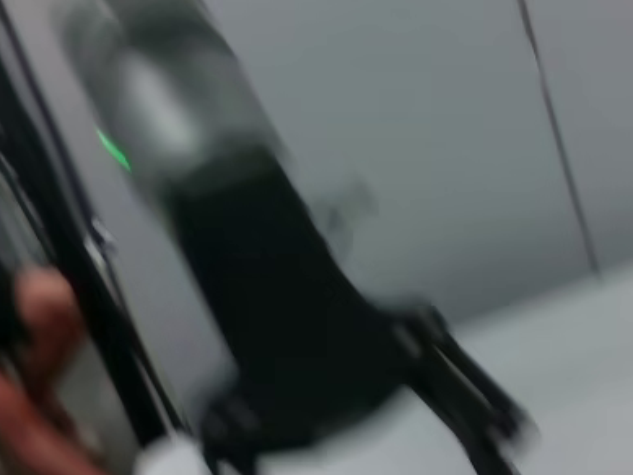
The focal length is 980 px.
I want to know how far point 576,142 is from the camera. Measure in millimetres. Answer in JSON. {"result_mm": 809}
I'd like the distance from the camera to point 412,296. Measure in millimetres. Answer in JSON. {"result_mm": 856}
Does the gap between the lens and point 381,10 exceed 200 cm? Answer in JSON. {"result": false}
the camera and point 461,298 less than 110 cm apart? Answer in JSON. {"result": true}
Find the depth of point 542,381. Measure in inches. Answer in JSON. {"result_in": 25.8}
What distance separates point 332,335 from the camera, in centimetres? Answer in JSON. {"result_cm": 36.7}
